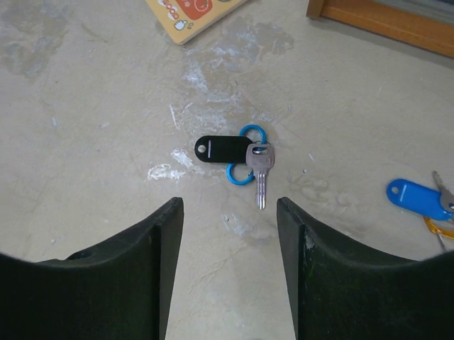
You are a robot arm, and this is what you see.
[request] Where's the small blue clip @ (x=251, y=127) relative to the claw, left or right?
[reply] Right, I think.
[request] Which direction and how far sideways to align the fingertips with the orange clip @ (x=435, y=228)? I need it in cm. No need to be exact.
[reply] 16 centimeters to the right.
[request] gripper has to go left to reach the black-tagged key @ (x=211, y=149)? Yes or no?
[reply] Yes.
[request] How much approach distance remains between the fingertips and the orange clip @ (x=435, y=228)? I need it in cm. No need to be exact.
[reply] Around 2 centimeters to go.
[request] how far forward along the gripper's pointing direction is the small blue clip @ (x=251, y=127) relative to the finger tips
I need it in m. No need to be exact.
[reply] That'd be 0.09 meters.
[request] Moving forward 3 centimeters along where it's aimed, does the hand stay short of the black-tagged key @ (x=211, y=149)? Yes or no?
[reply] Yes.
